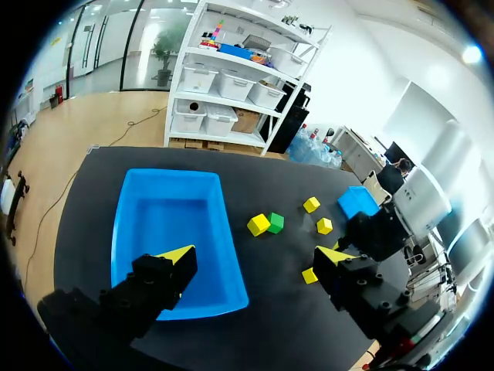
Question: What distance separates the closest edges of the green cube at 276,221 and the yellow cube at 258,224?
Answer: 1 cm

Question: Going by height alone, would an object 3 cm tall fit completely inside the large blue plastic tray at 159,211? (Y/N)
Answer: Y

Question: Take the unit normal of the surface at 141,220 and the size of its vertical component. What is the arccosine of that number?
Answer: 2 degrees

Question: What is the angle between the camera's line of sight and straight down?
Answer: 48 degrees

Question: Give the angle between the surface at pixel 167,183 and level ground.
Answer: 89 degrees

